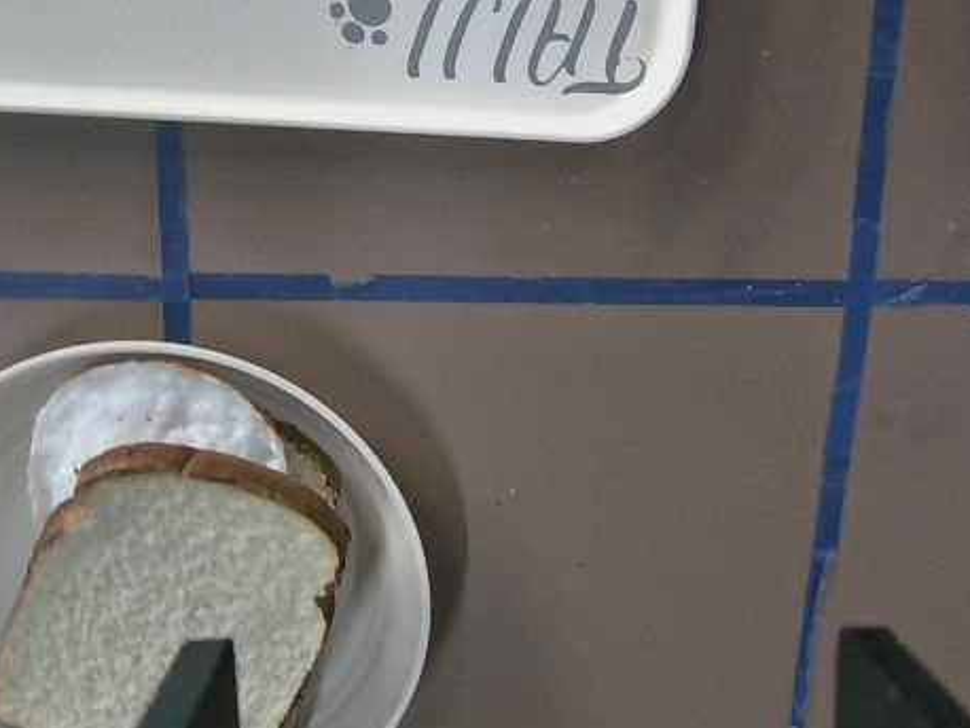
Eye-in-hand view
### Is the bread at (178, 544) less than 10 cm away from the gripper tips or not?
Options: Yes | No
No

